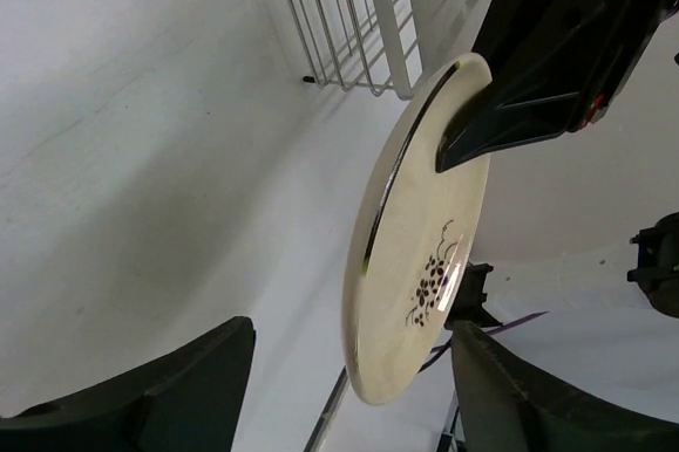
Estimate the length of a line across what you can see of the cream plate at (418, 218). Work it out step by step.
Physical span ≈ 13.6 cm
Edges: (366, 402), (464, 55)
Span in the image = sqrt((464 - 366)^2 + (402 - 55)^2) = 361 px
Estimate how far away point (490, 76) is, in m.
0.208
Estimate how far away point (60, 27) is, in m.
0.233
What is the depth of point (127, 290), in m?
0.284
